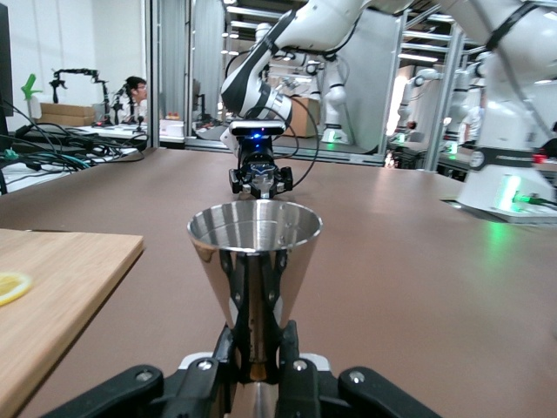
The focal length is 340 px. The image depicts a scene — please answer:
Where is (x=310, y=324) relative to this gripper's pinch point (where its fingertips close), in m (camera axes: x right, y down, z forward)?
(0.036, 0.037, 0.136)

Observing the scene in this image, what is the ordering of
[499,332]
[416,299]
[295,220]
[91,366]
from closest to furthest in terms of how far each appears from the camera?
1. [295,220]
2. [91,366]
3. [499,332]
4. [416,299]

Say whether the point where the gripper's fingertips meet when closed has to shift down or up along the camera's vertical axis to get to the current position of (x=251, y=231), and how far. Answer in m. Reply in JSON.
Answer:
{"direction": "up", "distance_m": 0.055}

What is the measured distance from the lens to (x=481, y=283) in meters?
0.41

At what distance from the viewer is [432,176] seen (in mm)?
1317

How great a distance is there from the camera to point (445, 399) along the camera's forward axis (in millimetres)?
229

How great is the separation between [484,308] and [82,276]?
1.327 feet

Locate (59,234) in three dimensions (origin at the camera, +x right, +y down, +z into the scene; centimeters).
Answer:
(-26.2, 2.6, 39.5)

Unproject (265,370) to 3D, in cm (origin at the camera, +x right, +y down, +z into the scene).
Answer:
(-0.6, 6.1, 13.0)

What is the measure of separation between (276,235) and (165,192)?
2.026 ft

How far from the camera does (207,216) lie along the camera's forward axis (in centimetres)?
13.0

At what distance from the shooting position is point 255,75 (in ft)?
2.50

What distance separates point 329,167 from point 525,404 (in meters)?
1.11

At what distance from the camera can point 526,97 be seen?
27.69 inches

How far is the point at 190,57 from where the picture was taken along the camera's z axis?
6.178 feet

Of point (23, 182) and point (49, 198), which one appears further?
point (23, 182)

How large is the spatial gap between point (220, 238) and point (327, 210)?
0.57m

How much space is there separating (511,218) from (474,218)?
0.240 ft

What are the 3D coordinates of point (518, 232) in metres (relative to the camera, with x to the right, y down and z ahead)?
(0.464, 0.038, 0.655)

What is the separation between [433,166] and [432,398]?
1.36 meters

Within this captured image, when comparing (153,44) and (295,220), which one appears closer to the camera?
(295,220)

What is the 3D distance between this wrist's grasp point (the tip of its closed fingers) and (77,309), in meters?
0.18

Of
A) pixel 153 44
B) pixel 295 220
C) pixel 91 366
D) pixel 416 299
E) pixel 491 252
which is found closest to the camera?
pixel 295 220

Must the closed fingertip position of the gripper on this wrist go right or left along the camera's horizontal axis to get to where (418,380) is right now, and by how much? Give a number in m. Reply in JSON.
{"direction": "right", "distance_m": 0.110}

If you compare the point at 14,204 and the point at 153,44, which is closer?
the point at 14,204

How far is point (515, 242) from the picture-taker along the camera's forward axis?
590 mm

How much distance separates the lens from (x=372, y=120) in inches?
88.43
